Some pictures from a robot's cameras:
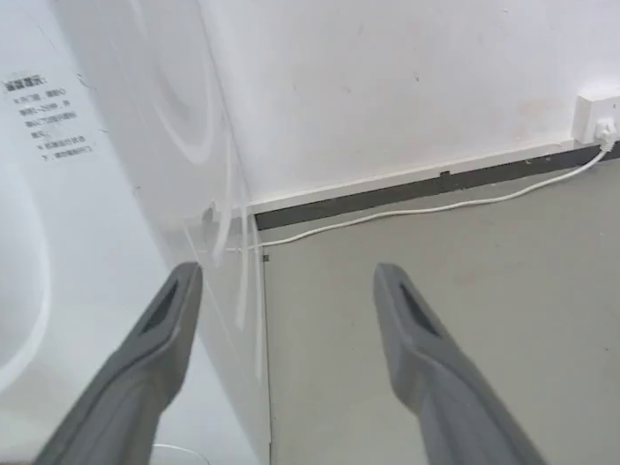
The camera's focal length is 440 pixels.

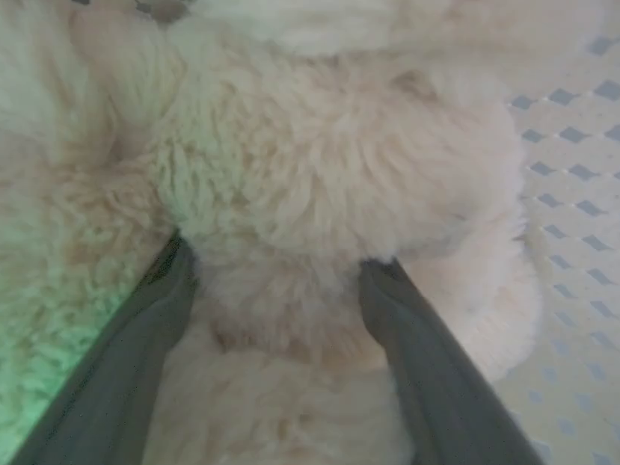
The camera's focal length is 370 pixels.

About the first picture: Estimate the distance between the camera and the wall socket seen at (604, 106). 83.4cm.
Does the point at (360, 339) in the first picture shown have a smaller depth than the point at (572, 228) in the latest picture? Nope.
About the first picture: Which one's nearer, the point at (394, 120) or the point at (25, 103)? The point at (25, 103).
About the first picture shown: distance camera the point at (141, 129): 28.3cm.
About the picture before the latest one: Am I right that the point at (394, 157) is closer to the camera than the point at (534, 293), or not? Nope.
